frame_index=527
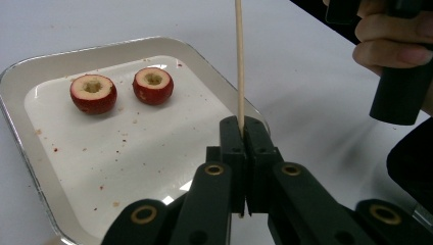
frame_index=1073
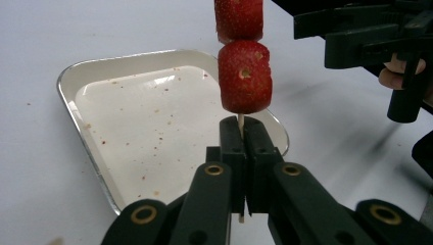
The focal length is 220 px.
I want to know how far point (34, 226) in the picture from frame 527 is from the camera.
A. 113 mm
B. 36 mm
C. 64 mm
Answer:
A
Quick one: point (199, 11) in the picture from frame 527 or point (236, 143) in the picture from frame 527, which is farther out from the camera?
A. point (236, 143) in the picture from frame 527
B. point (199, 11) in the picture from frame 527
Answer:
B
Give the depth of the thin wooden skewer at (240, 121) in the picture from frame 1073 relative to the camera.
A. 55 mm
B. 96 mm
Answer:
B
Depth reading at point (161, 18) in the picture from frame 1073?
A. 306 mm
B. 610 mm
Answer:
A
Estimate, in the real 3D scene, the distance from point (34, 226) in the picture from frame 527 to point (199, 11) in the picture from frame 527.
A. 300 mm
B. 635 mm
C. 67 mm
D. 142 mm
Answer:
A
